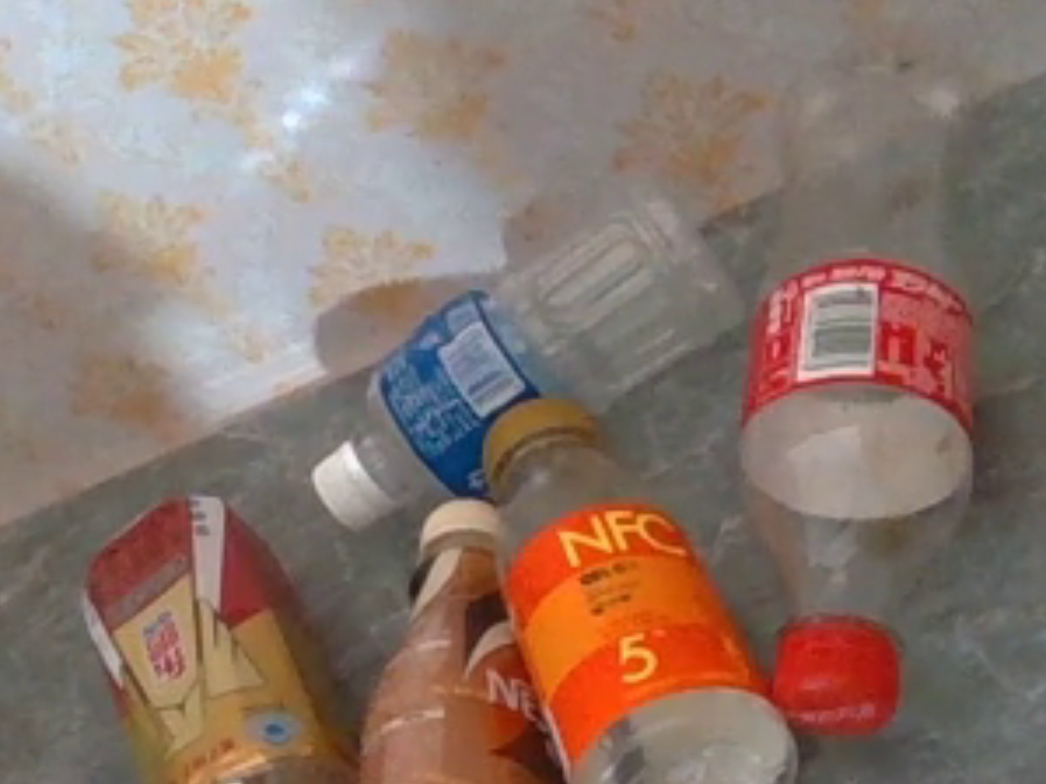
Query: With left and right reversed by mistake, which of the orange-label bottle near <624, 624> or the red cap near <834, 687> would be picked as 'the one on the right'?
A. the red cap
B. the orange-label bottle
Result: B
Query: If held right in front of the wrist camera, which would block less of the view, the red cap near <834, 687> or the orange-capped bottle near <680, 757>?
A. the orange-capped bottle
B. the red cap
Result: B
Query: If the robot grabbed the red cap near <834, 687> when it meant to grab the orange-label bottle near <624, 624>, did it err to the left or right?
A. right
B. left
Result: A
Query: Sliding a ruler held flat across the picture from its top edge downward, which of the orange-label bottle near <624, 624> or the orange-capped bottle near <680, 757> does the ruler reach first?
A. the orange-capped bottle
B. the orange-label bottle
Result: B
